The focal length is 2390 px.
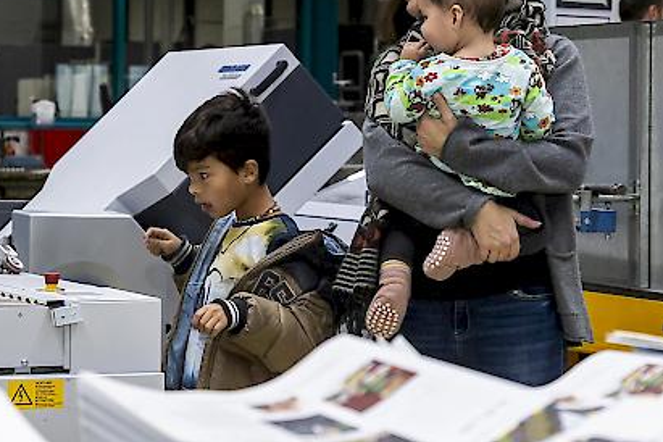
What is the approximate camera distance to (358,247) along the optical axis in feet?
12.0

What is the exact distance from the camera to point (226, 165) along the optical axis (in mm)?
4392

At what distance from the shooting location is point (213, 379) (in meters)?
3.97

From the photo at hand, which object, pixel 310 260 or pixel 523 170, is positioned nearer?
pixel 523 170

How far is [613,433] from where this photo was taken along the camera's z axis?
1.47 meters

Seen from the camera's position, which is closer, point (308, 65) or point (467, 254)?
point (467, 254)

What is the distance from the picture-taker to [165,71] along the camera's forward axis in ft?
20.0

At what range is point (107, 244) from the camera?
5.17m

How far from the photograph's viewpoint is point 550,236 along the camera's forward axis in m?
3.44

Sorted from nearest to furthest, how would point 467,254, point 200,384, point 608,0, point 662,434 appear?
point 662,434
point 467,254
point 200,384
point 608,0

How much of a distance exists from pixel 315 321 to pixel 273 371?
0.11 metres

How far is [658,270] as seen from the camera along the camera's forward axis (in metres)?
5.65

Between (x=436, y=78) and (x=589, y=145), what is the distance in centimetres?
25

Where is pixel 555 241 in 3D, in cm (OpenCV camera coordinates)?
(32, 3, 344)

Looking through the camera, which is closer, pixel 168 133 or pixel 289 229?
pixel 289 229

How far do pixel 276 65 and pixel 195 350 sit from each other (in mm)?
1507

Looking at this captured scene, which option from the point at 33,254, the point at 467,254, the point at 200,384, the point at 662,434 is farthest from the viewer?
the point at 33,254

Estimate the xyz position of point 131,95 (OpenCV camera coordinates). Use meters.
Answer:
(-0.51, -0.32, 6.09)

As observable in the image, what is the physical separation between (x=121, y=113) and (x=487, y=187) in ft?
8.46

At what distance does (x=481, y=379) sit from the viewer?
5.21 ft

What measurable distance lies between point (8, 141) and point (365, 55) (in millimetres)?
3319

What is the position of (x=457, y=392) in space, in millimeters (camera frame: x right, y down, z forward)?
(82, 113, 1569)

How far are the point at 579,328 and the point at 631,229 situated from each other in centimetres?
235
